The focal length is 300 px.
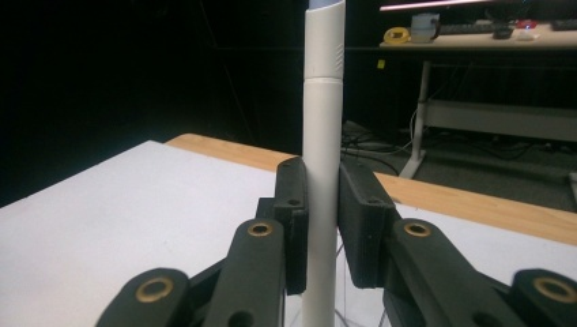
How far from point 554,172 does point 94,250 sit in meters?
2.038

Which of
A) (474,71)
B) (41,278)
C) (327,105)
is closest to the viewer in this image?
(327,105)

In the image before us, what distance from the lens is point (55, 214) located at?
46.3 centimetres

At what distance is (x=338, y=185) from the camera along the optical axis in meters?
0.098

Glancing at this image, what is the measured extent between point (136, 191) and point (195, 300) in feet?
1.659

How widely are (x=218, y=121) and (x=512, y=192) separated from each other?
1.500 metres

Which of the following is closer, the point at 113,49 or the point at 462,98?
the point at 113,49

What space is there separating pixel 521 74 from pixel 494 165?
50.0 centimetres

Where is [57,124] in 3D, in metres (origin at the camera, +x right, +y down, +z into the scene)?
(-0.698, -0.117, 0.889)

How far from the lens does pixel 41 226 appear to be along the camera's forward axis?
1.441ft

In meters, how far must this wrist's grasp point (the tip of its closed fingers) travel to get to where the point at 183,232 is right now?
0.336

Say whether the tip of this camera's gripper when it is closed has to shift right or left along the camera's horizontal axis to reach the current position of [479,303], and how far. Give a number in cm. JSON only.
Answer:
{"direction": "right", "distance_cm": 2.3}

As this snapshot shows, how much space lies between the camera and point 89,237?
0.406 m

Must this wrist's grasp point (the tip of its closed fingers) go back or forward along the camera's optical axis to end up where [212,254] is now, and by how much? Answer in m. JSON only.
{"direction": "forward", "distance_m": 0.246}

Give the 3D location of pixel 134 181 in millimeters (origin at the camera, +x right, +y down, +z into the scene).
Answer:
(-280, 34, 535)

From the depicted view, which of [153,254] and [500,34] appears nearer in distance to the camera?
[153,254]

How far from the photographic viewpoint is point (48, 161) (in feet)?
2.876

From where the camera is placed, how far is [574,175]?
1445mm

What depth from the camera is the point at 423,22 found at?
1.077m

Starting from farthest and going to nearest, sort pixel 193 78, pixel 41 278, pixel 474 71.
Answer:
1. pixel 474 71
2. pixel 193 78
3. pixel 41 278

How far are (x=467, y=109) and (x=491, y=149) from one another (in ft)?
1.663

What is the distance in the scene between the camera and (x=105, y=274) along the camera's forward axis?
1.126 feet

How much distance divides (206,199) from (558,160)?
6.654 ft

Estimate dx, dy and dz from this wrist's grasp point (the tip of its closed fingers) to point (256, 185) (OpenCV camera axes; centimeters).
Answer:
(-6.1, 3.1, 37.4)

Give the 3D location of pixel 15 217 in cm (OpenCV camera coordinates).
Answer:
(-43.3, 8.6, 46.7)

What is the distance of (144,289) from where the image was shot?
0.178ft

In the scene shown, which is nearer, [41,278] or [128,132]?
[41,278]
